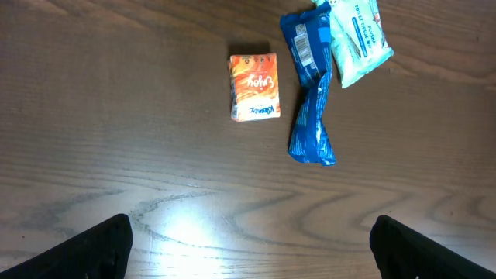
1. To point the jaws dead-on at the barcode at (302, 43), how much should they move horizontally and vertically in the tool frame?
The gripper should go 0.061 m right and 0.045 m up.
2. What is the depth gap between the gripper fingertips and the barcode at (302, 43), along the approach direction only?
Roughly 0.240 m ahead of the tips.
